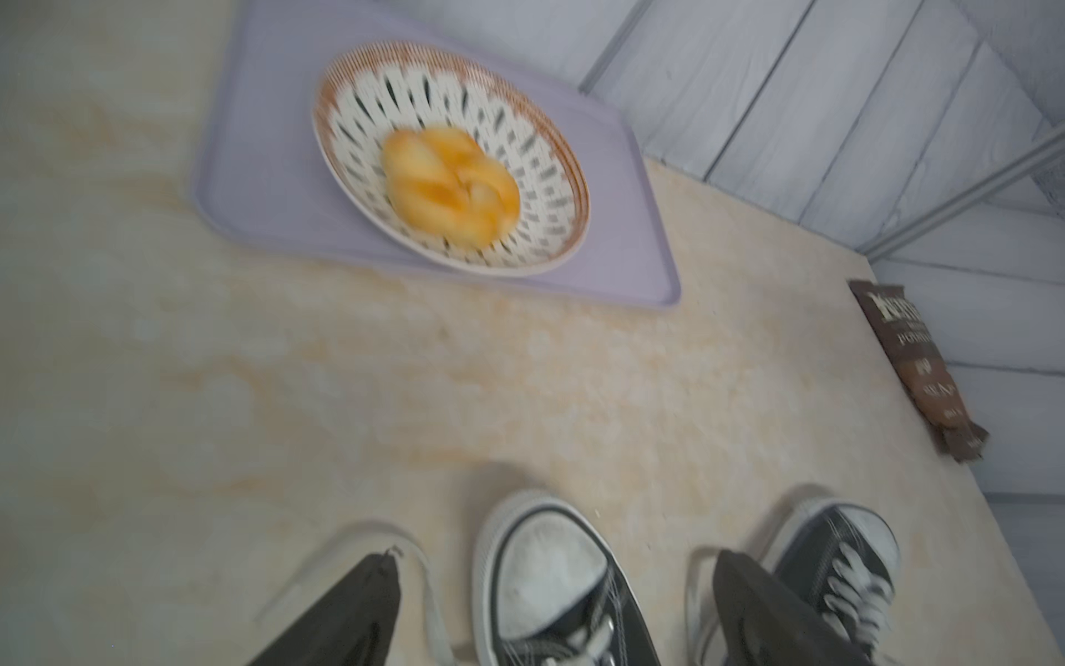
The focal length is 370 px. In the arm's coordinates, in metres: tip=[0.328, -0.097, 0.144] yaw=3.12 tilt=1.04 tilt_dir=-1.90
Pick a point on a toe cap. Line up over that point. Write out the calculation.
Toe cap: pixel (547, 570)
Going straight down, the gripper lands at: (431, 567)
Error right in the image ≈ 0.053 m
Error up in the image ≈ -0.002 m
Image right, in the arm's axes = (cos(yaw), sin(yaw)) = (cos(3.12), sin(3.12)) = (-1.000, 0.022)
Image up, in the arm's axes = (-sin(yaw), cos(yaw)) = (-0.022, -1.000)
Move = error right × image right + error up × image up = 0.053 × (-1.000, 0.022) + (-0.002) × (-0.022, -1.000) = (-0.053, 0.003) m
Goal = tip + move = (0.328, -0.097) + (-0.053, 0.003) = (0.275, -0.094) m
Length of the move = √((-0.053)² + 0.003²) = 0.053 m
Already lined up (within 0.02 m)? 0.053 ≥ 0.02, so no
